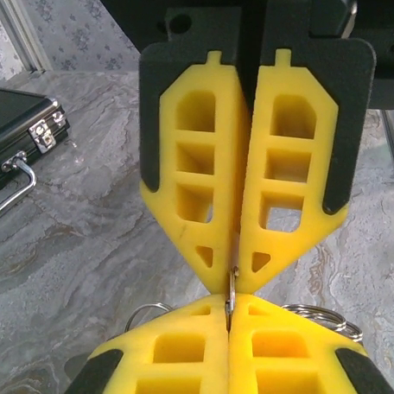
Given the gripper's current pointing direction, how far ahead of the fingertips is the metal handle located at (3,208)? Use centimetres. 26.9 cm.
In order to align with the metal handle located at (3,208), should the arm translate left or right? Left.
